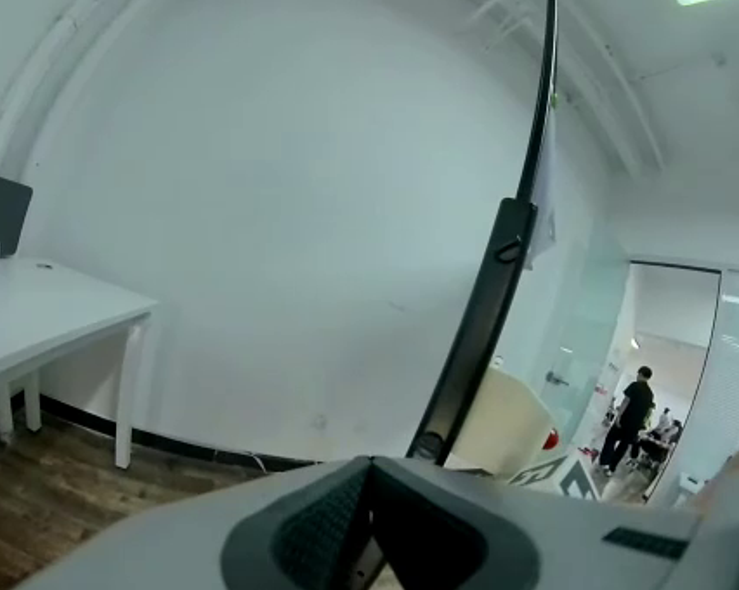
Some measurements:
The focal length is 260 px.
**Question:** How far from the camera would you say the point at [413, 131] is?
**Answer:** 127.2 centimeters

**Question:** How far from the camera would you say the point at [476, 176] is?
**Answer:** 142.4 centimeters

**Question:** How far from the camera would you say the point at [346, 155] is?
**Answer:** 116.8 centimeters

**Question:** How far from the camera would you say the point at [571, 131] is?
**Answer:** 174.7 centimeters

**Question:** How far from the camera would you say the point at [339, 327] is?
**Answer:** 123.2 centimeters

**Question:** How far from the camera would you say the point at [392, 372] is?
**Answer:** 135.4 centimeters

